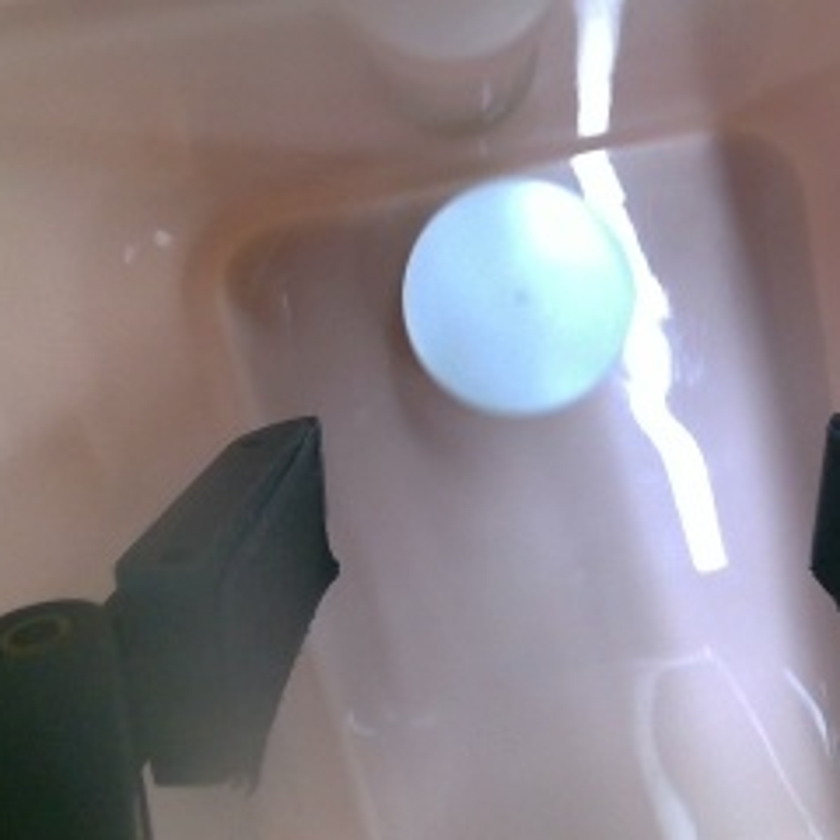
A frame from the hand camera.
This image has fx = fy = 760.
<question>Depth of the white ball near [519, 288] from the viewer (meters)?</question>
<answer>0.135 m</answer>
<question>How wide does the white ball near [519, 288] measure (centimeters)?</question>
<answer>4.0 cm</answer>
